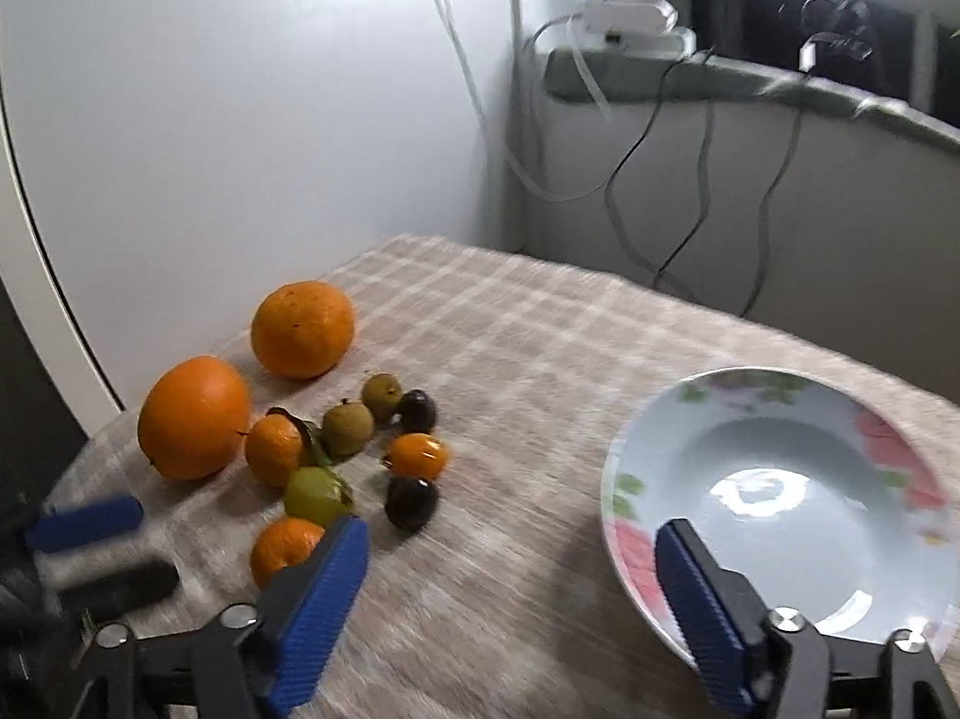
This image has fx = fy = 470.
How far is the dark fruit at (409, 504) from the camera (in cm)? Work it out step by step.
Actual size ~ 2.2 cm
Edge pixels: (386, 500), (436, 509)
Size in pixels = sqrt((436 - 386)**2 + (509 - 500)**2) = 51 px
Distance from the camera = focal length * actual size / size in pixels = 470 * 2.2 / 51 = 20.3 cm
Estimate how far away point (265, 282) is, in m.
0.393
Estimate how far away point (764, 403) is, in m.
0.221
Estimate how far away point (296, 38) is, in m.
0.302
